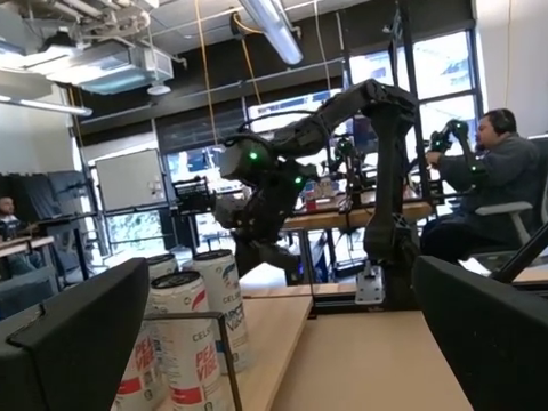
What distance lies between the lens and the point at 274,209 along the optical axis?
537 mm

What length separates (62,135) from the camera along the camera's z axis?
15.835 feet

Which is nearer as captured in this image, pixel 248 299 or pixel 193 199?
pixel 248 299

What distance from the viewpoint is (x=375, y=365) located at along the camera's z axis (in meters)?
0.548

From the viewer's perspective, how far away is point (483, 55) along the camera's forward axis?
4.158m

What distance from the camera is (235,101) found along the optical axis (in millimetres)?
5015

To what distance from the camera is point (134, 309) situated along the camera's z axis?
3.69 inches

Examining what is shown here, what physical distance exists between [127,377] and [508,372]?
0.410 metres

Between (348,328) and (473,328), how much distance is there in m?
0.633

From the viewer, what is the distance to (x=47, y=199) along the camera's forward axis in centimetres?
426.7

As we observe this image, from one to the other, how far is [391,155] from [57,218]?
173.38 inches

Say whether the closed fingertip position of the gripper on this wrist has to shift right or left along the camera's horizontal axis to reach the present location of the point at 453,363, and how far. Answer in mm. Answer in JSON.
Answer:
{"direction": "right", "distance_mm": 42}

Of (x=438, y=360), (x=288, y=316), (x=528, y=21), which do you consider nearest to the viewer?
(x=438, y=360)

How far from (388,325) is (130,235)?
4.551 meters

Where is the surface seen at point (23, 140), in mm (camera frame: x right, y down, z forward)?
(-3083, -795, 4292)

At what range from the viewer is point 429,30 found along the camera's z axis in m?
4.382

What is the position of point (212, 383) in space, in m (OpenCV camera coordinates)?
(-0.065, 0.187, 0.381)

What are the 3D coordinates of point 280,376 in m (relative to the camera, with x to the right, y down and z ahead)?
(0.007, 0.217, 0.467)

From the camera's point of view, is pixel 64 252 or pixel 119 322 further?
pixel 64 252

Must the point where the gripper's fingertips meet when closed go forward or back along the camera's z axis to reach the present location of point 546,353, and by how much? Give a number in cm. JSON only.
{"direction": "back", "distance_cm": 4.2}

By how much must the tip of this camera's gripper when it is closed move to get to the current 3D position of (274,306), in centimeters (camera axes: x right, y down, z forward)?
(-0.2, 17.3, 59.6)

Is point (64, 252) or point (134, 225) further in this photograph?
point (134, 225)

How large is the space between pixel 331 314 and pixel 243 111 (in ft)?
14.891

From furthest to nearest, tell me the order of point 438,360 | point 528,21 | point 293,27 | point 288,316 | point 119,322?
point 293,27, point 528,21, point 288,316, point 438,360, point 119,322

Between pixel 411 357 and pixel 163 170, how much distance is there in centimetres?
465.1

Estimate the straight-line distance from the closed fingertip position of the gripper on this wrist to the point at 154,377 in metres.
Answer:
0.379

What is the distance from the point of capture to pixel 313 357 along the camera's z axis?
0.594 m
